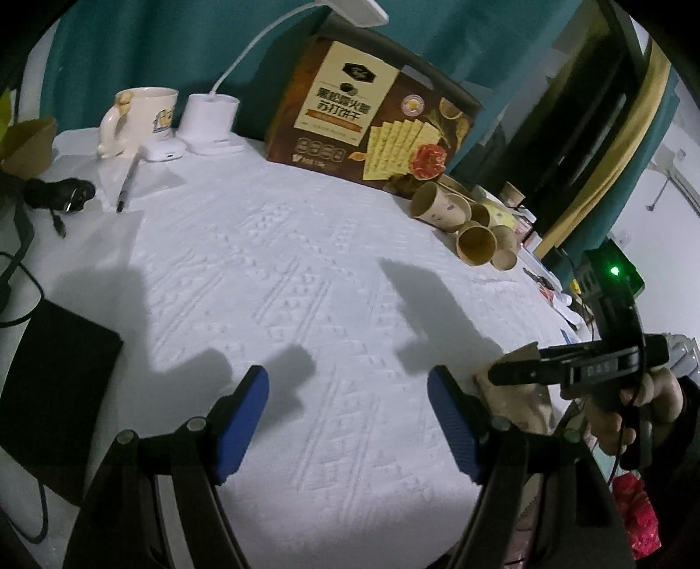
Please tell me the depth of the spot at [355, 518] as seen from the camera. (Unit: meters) 0.117
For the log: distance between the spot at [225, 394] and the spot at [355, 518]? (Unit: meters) 0.105
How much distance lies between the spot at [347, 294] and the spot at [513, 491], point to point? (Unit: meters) 0.206
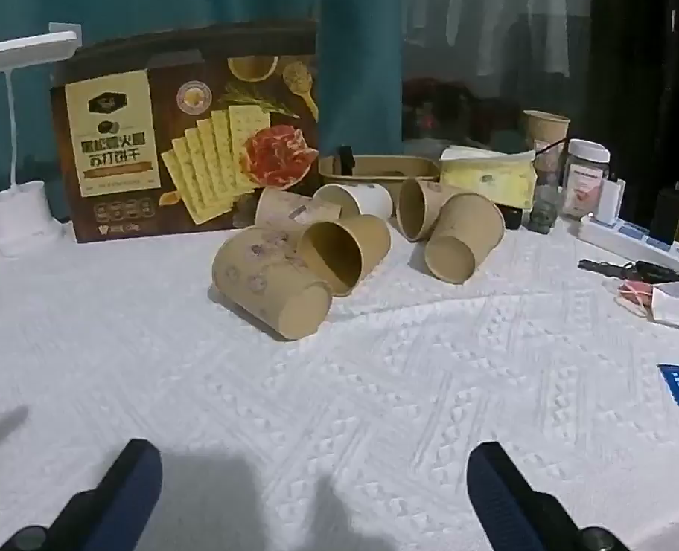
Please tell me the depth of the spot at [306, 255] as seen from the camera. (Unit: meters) 0.437
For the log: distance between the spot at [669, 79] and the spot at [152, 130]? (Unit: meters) 1.078
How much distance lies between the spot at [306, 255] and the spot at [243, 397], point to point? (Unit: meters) 0.174
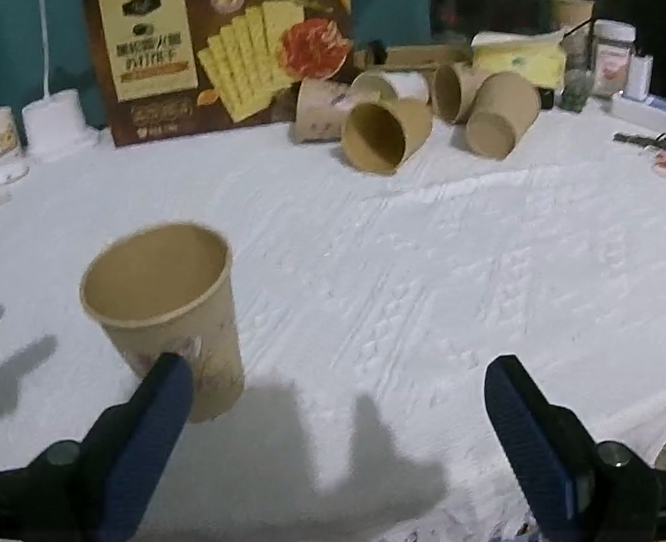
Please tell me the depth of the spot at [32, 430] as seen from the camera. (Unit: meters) 0.217
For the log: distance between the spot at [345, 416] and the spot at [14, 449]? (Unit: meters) 0.192
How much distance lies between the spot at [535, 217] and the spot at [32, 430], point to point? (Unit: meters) 0.388
